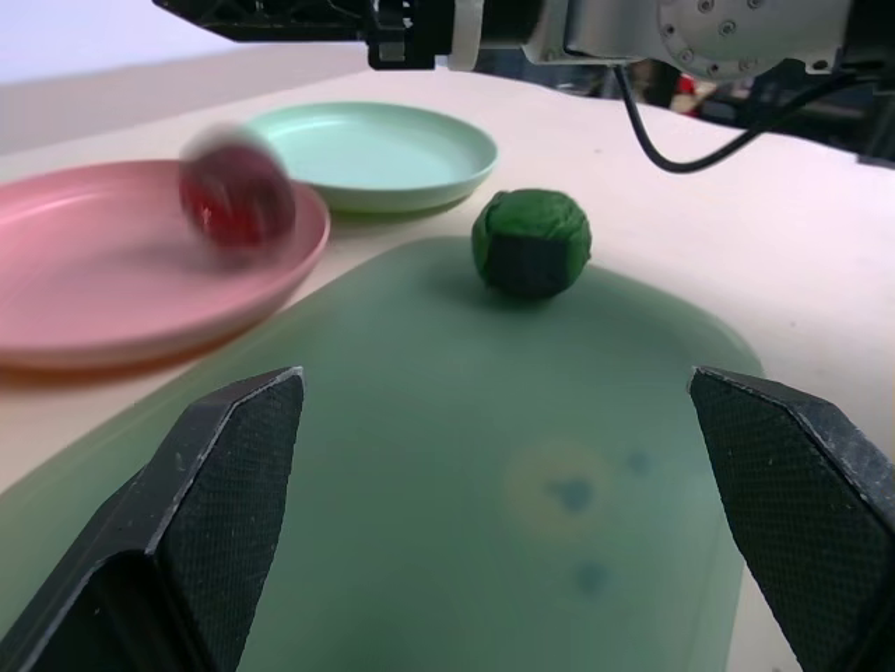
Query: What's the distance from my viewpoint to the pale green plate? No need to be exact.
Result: 448 mm
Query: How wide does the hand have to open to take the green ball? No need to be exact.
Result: 57 mm
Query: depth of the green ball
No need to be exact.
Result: 256 mm
